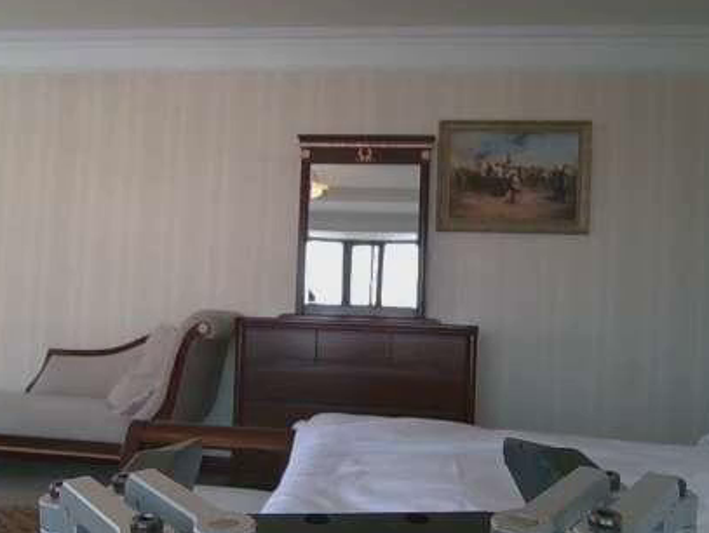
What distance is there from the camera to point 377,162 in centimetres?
373.0

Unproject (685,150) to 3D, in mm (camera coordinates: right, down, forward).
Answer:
(1717, -600, 3687)

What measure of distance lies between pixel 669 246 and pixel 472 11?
5.181 ft

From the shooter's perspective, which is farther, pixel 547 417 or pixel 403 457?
pixel 547 417

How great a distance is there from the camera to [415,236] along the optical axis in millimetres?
3694

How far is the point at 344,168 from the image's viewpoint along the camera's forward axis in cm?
373.5

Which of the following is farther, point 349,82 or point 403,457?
point 349,82

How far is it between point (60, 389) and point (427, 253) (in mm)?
2122

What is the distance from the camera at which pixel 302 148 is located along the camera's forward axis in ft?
12.22

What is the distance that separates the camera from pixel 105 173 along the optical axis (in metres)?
3.85

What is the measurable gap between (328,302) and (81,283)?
1415mm

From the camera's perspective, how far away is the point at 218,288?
12.343 feet

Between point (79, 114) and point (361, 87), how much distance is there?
1618 millimetres

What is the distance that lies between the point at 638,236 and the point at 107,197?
2.89 m

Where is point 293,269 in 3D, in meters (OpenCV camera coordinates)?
(-0.337, 0.016, 3.748)

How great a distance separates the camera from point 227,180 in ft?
12.49

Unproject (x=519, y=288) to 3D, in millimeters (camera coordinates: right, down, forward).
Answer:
(868, 118, 3678)

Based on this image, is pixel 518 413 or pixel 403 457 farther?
pixel 518 413

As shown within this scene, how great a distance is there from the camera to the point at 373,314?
3682mm

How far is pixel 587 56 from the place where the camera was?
12.323 ft

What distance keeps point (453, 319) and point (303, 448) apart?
234.2 cm
